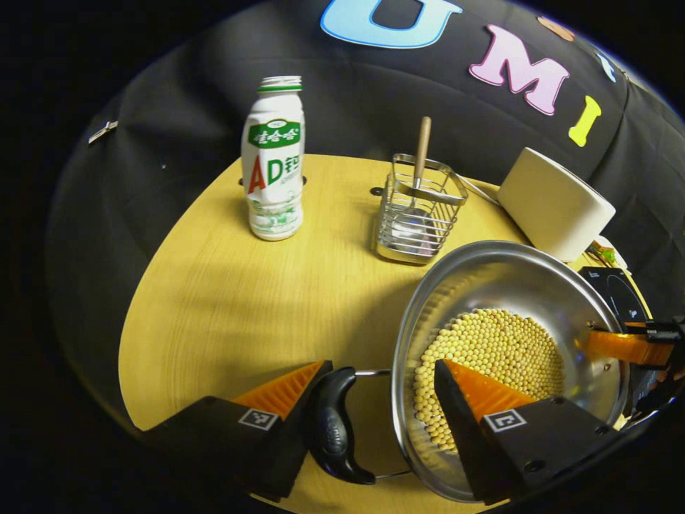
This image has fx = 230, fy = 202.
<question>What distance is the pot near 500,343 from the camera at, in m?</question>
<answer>0.166 m</answer>
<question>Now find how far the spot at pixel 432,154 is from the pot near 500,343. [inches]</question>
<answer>22.3 in</answer>
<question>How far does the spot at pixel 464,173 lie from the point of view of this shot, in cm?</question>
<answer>58.5 cm</answer>
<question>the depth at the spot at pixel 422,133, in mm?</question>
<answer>228 mm</answer>
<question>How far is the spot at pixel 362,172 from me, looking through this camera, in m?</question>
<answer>0.408 m</answer>
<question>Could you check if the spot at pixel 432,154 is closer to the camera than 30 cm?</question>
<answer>no</answer>
